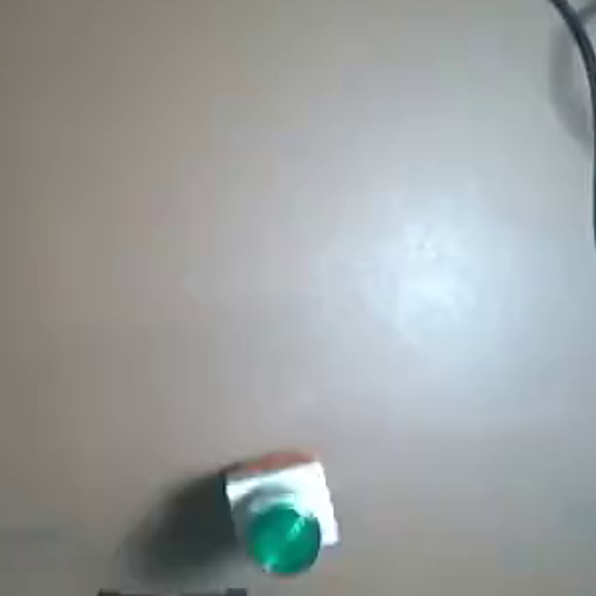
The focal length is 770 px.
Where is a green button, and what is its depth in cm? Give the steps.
Pixel: (283, 535)
Edge pixels: (247, 538), (320, 538)
Size in the image = 320 − 247 = 73 px
True size ≈ 2.4 cm
Distance = focal length × true size ÷ size in the image = 770 × 2.4 ÷ 73 = 25.3 cm
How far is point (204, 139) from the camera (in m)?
0.311
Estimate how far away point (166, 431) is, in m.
0.328
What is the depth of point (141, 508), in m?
0.333
